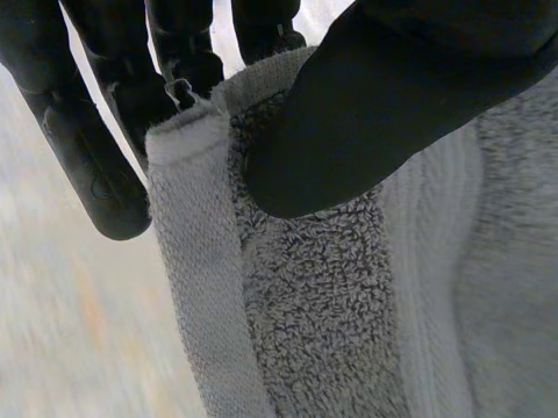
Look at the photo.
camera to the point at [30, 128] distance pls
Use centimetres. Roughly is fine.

57

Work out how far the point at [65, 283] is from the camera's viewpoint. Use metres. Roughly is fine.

0.50

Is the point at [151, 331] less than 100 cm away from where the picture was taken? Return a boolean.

True

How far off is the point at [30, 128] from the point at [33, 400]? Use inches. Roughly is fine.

13

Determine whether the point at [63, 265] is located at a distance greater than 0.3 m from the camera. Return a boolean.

True

